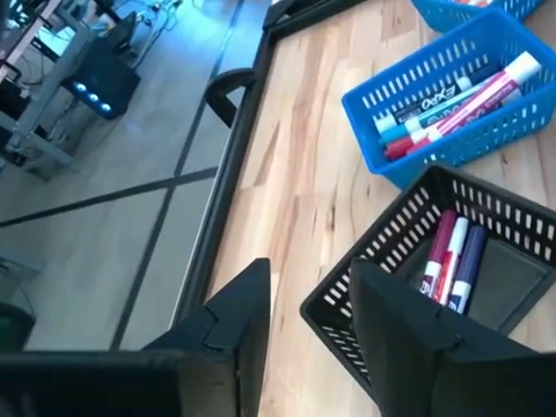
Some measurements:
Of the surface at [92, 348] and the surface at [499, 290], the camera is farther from the surface at [92, 348].
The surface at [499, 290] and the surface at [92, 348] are 2.1 meters apart.
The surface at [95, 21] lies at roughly 4.3 meters from the camera.
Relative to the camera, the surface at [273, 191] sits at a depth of 0.4 meters.
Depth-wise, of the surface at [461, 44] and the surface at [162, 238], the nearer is the surface at [461, 44].
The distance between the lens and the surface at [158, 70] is 3.5 meters.
